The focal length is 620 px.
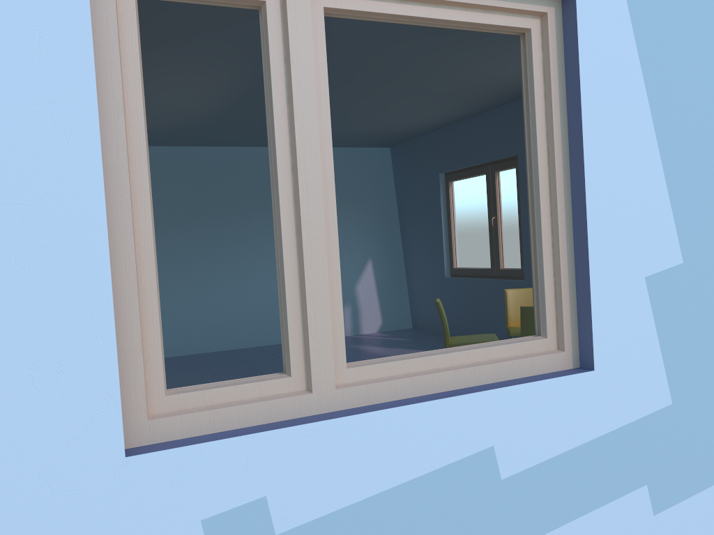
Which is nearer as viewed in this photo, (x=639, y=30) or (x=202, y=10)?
(x=639, y=30)

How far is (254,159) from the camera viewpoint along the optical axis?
25.6 feet

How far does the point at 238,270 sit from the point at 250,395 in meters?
5.99

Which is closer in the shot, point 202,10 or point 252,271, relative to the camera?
point 202,10

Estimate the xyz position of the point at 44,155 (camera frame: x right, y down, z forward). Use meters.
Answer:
(-0.70, -0.25, 1.40)

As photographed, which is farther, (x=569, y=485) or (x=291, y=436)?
(x=569, y=485)

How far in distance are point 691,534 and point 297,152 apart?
198cm

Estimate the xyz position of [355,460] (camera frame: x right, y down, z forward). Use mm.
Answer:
(-5, 536, 1714)

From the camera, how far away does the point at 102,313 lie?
4.75 feet

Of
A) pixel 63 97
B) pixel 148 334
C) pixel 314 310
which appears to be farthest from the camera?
pixel 314 310

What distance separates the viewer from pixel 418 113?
21.0 feet

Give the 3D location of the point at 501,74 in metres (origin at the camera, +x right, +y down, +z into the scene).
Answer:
(1.18, -1.58, 5.06)

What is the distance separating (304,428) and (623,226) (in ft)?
4.20

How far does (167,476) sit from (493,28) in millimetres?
1661

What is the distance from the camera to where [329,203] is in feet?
5.82

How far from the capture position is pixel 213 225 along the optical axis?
24.6ft

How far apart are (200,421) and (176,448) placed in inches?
4.1

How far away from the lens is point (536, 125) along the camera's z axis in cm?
207

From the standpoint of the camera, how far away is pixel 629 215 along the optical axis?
212 cm

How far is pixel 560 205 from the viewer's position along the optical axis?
82.1 inches

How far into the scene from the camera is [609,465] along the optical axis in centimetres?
210

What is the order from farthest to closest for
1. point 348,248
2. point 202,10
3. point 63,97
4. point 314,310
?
point 348,248 → point 202,10 → point 314,310 → point 63,97

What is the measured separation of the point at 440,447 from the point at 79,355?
1.03m
